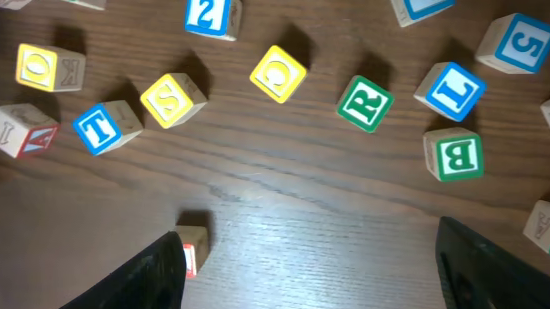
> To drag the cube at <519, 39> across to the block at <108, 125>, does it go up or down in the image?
Down
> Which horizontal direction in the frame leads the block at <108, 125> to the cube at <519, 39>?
Right
